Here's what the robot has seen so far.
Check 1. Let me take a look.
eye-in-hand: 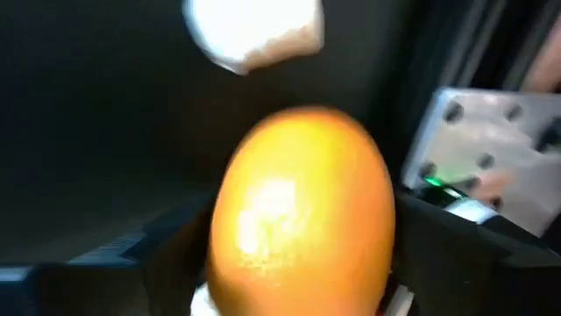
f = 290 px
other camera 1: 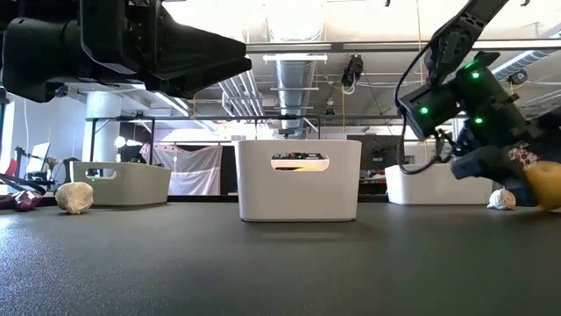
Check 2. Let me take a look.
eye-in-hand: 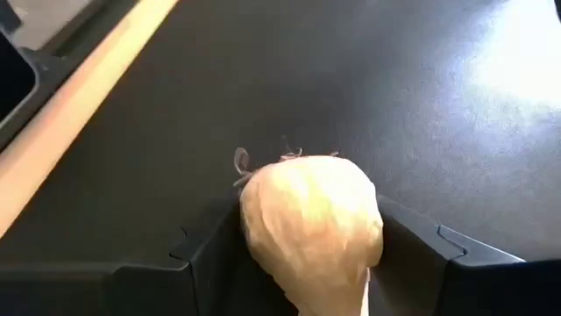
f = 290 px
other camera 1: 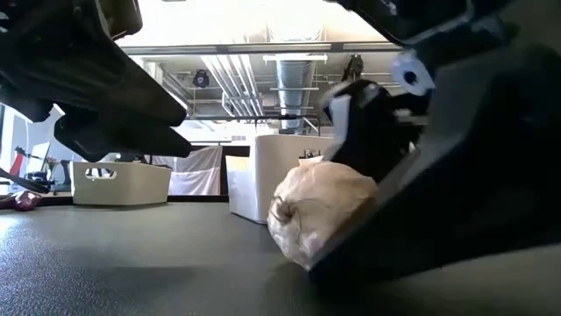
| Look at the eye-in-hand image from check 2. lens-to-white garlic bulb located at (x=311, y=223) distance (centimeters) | 7.8 |
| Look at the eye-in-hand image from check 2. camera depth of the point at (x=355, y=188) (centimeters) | 8.5 |
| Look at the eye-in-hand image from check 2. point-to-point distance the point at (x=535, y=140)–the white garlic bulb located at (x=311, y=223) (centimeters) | 16.5 |
